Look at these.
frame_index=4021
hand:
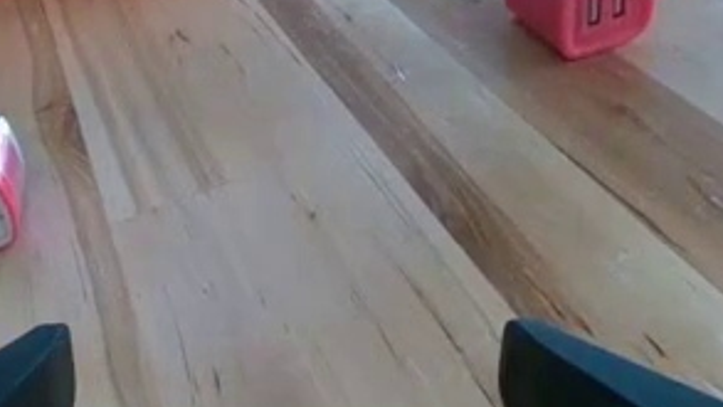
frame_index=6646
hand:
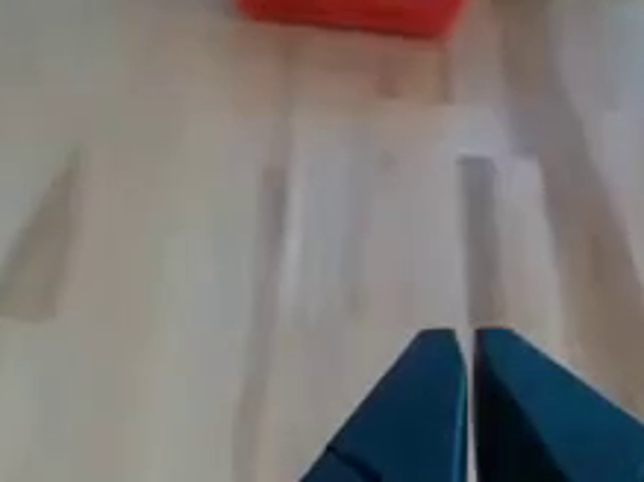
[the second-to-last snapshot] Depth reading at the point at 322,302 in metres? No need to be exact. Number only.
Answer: 0.21
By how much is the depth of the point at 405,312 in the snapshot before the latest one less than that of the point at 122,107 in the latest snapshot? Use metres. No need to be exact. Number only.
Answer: 0.31
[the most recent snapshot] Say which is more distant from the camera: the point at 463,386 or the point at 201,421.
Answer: point at 201,421
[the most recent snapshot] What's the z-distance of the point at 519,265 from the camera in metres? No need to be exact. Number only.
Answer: 0.46
